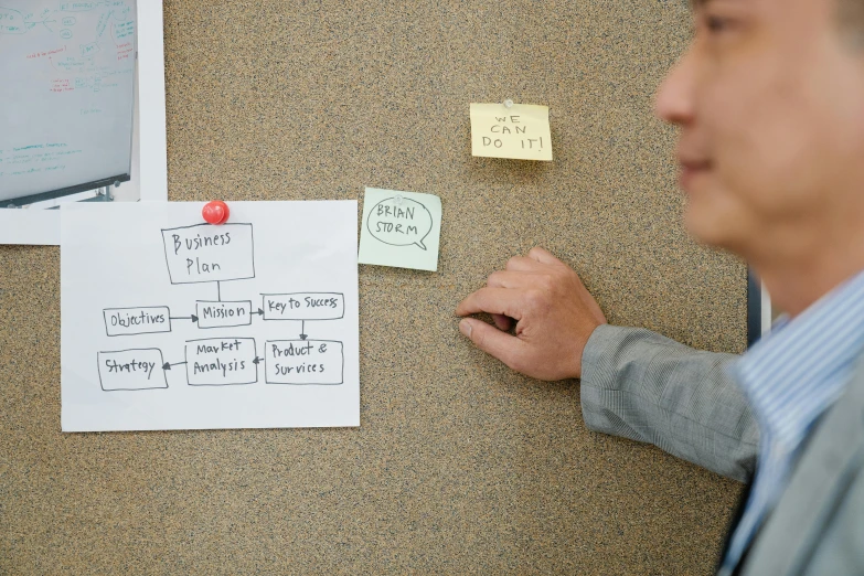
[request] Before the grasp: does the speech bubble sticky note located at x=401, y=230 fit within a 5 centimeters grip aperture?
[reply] No
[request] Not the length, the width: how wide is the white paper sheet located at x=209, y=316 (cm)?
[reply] 28.4
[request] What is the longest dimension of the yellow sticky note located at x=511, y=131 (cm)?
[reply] 7.7
